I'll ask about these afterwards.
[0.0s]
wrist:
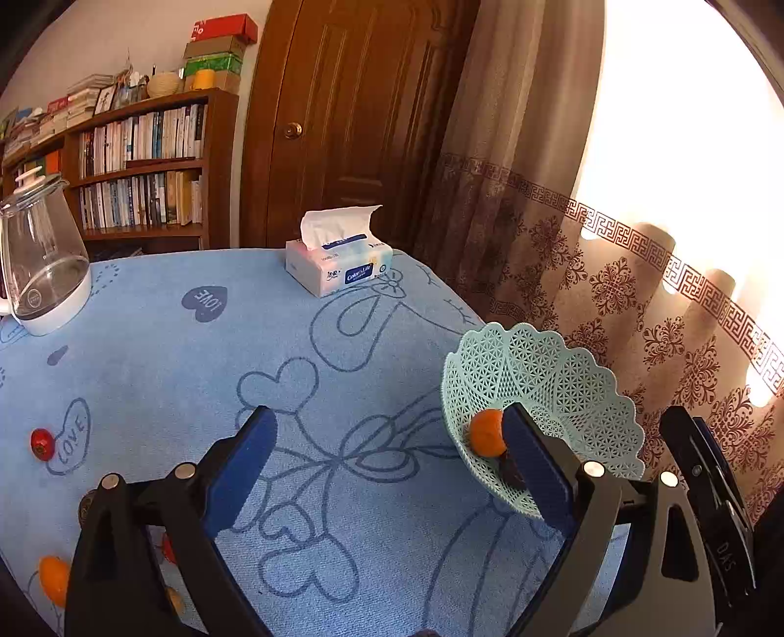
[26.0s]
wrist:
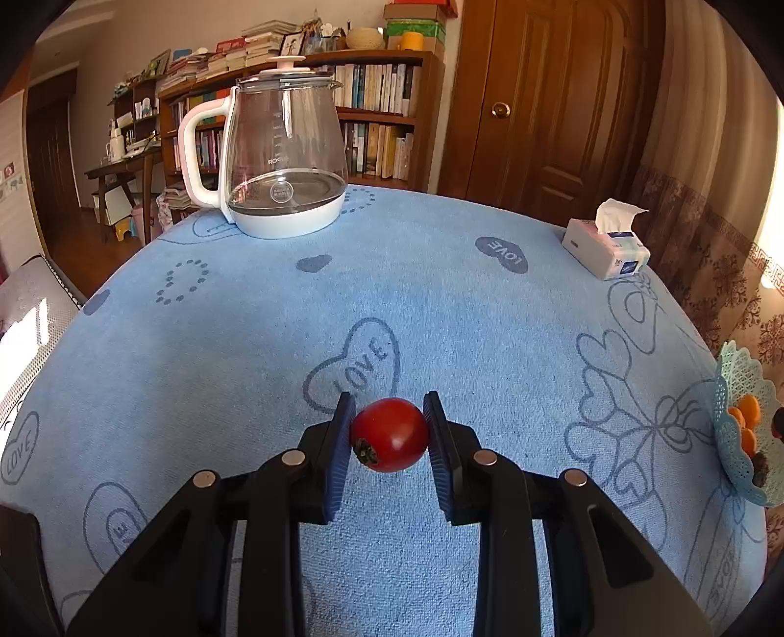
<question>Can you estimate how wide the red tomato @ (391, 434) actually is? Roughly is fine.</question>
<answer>My estimate is 3 centimeters.</answer>
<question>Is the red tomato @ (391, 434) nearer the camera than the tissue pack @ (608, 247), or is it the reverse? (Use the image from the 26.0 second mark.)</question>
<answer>The nearer one is the red tomato.</answer>
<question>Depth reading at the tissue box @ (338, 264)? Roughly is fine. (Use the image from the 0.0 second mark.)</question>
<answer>The camera is 37 centimeters from the tissue box @ (338, 264).</answer>
